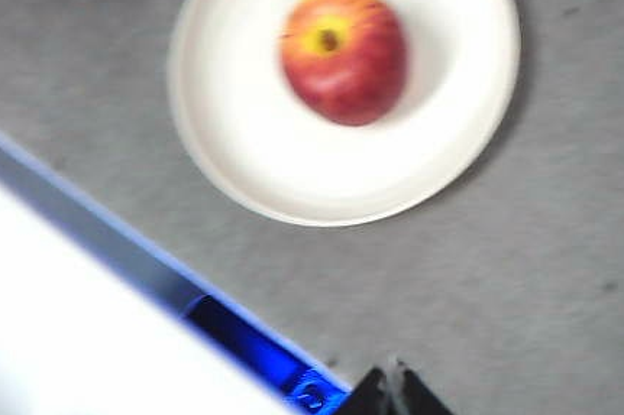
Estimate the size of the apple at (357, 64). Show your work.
Actual size ≈ 7.1 cm
Opposite edges: (296, 4), (395, 102)
Size in the image = sqrt((395 - 296)^2 + (102 - 4)^2) = 139 px
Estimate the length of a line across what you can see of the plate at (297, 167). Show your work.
Actual size ≈ 20.5 cm
Opposite edges: (168, 67), (517, 67)
Size in the image = 517 - 168 = 349 px
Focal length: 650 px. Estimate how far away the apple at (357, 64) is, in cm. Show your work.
Distance from the camera = focal length * actual size / size in the image = 650 * 7.1 / 139 = 33.2 cm
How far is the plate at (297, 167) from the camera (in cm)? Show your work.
Distance from the camera = focal length * actual size / size in the image = 650 * 20.5 / 349 = 38.2 cm
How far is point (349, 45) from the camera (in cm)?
33.1
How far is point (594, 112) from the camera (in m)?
0.378
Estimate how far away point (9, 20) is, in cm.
43.1
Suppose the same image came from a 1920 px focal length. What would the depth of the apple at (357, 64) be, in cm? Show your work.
Distance from the camera = focal length * actual size / size in the image = 1920 * 7.1 / 139 = 98.1 cm
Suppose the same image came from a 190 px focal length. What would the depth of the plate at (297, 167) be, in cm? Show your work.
Distance from the camera = focal length * actual size / size in the image = 190 * 20.5 / 349 = 11.2 cm
